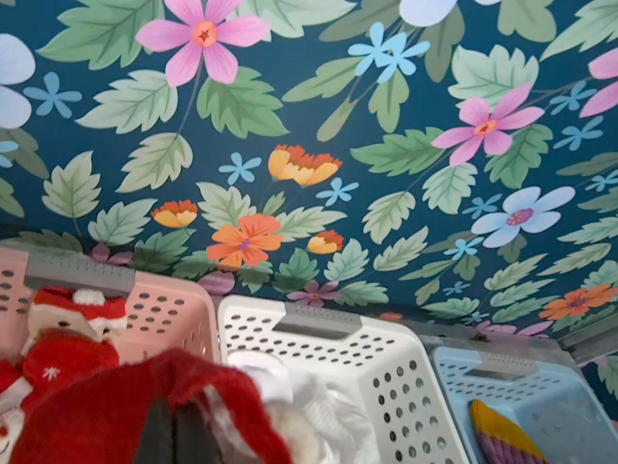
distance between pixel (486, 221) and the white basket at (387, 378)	17 centimeters.
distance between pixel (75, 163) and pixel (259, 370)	25 centimeters.
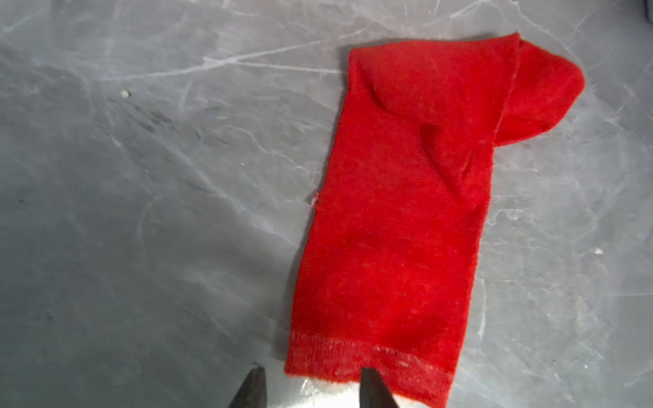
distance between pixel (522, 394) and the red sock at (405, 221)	11 centimeters.
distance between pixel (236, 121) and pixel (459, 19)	13 centimeters.
